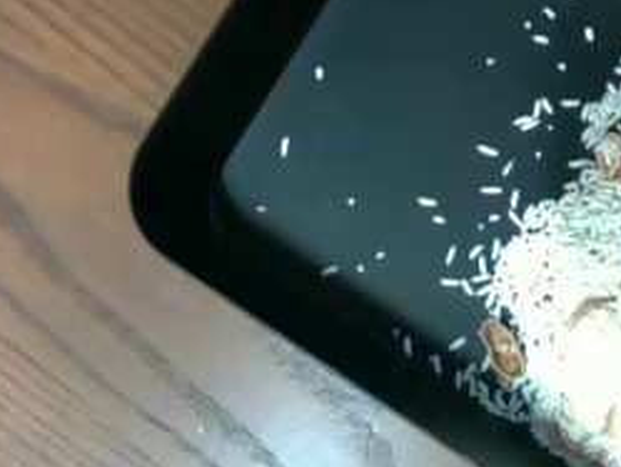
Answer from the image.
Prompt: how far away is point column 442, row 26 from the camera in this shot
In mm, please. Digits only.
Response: 276

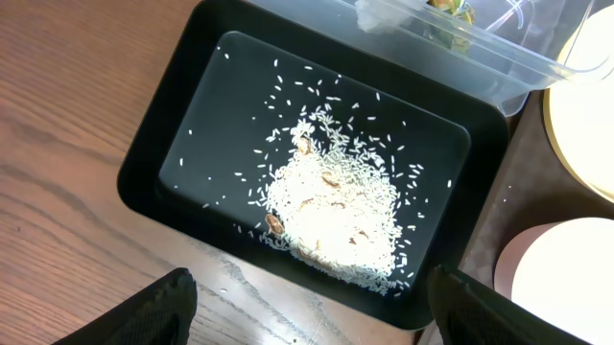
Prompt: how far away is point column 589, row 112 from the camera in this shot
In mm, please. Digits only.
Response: 275

